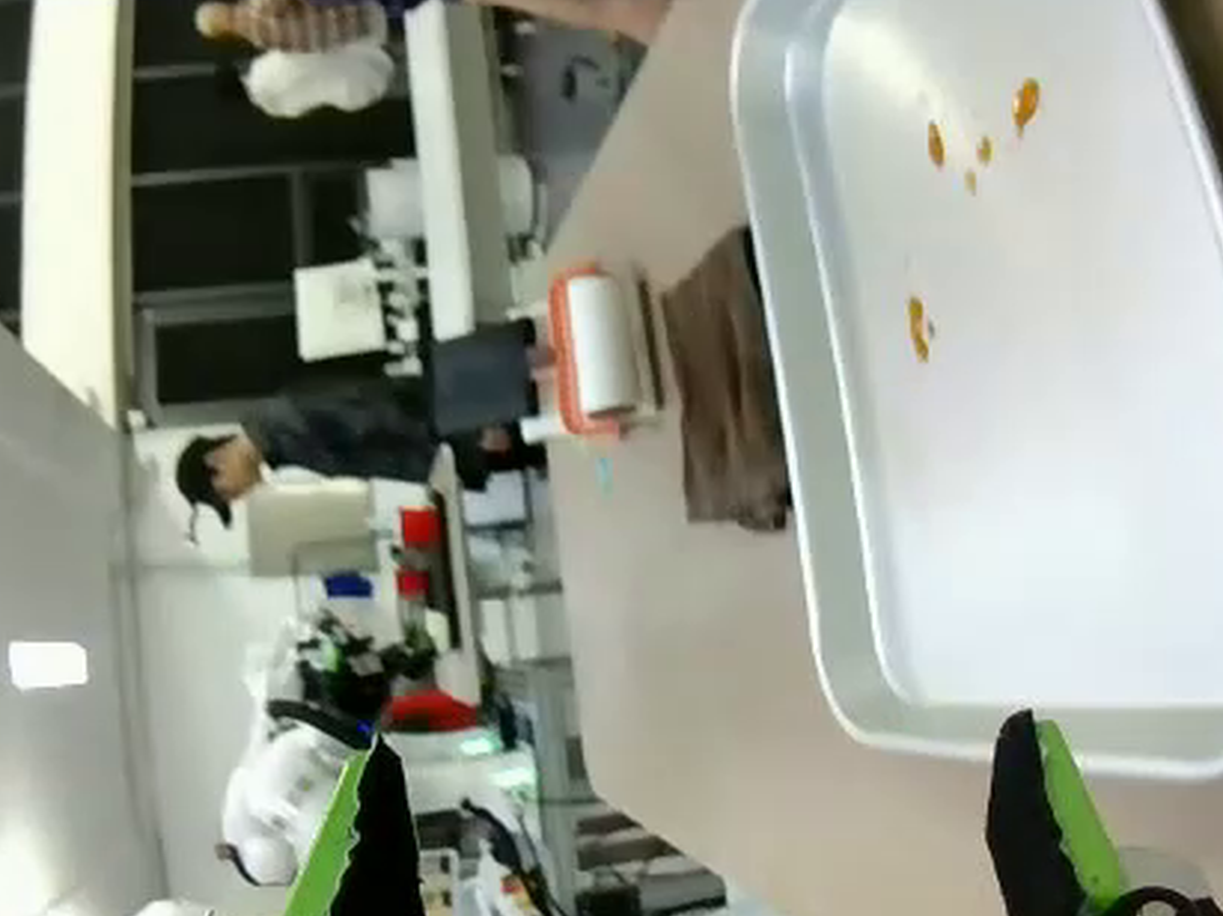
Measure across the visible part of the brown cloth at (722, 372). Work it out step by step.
Actual span: about 16.3 cm
Opposite edges: (708, 254), (742, 526)
Apparent span = sqrt((742 - 708)^2 + (526 - 254)^2) = 274 px
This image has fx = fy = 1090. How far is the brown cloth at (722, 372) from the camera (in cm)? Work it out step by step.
Depth = focal length * actual span / apparent span = 1090 * 16.3 / 274 = 64.8 cm
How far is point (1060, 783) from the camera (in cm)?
10.2
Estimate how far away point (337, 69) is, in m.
4.534
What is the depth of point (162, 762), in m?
5.001
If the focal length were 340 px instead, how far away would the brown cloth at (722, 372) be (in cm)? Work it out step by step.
Depth = focal length * actual span / apparent span = 340 * 16.3 / 274 = 20.2 cm
